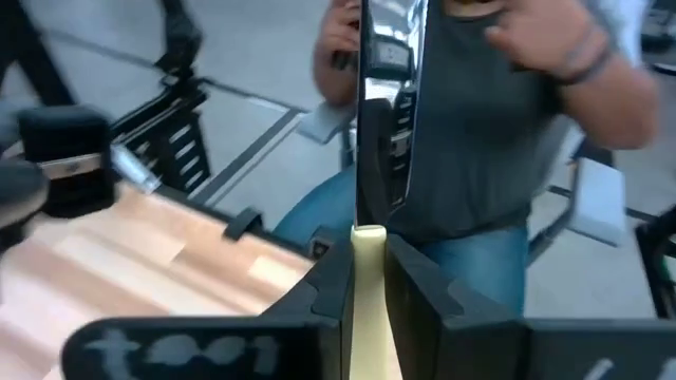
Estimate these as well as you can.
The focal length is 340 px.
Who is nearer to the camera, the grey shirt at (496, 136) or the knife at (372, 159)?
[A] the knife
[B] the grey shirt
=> [A]
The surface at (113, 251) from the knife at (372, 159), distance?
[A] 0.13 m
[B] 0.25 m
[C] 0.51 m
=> [C]
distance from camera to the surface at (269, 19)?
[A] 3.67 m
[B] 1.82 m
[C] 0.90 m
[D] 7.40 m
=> [A]
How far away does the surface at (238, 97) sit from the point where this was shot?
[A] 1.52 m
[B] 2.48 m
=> [B]
